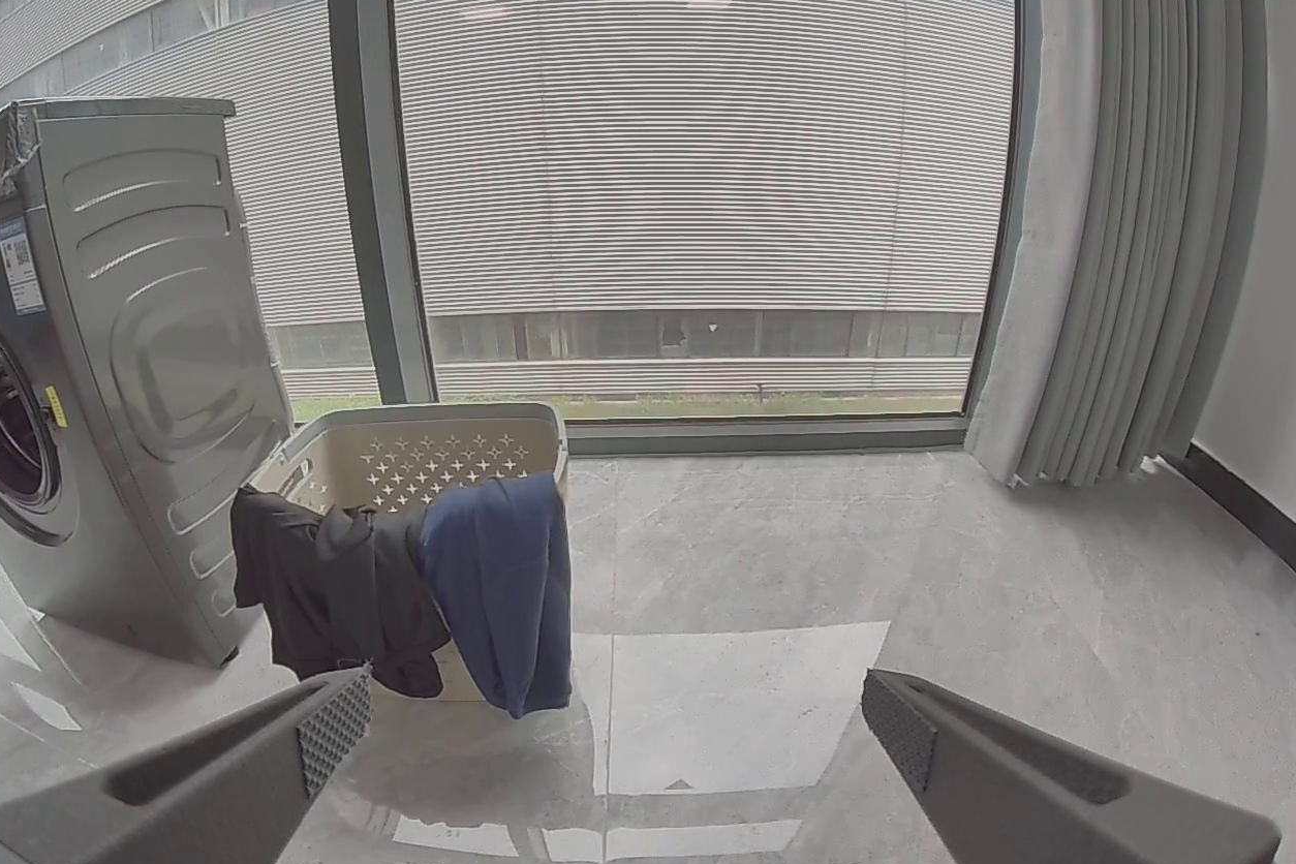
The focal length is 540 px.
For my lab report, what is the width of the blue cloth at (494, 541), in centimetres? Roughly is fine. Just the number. 14
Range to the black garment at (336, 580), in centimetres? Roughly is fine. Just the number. 50
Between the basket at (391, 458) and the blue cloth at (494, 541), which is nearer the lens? blue cloth
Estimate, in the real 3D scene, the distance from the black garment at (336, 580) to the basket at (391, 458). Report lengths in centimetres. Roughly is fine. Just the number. 29
